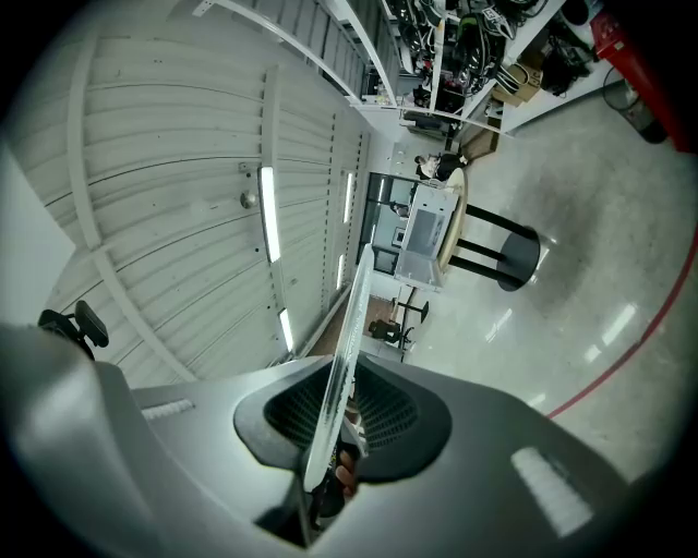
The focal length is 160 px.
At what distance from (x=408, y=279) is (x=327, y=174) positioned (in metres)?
3.670

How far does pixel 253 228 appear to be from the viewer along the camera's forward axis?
2.184 m

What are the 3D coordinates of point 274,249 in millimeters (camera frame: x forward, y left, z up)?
(2210, 1030, 419)

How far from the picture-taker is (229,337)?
7.530ft

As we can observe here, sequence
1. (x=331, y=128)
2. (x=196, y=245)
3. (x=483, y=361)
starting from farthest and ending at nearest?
(x=331, y=128)
(x=196, y=245)
(x=483, y=361)

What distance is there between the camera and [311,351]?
4.729 m

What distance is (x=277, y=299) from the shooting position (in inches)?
127.20

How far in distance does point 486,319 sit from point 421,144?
4.948 metres

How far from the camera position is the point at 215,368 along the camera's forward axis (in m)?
2.082

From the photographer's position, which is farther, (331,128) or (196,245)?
(331,128)

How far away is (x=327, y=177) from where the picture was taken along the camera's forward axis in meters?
3.482

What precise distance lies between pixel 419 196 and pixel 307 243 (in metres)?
3.100

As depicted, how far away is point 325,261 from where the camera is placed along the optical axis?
4917 millimetres

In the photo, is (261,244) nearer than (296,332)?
Yes

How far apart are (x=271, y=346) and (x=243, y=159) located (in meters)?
3.637

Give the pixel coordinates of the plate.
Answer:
(344,354)

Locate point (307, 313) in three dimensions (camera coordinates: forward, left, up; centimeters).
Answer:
(479.3, 119.1, -104.7)

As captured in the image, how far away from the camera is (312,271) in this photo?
14.407 ft
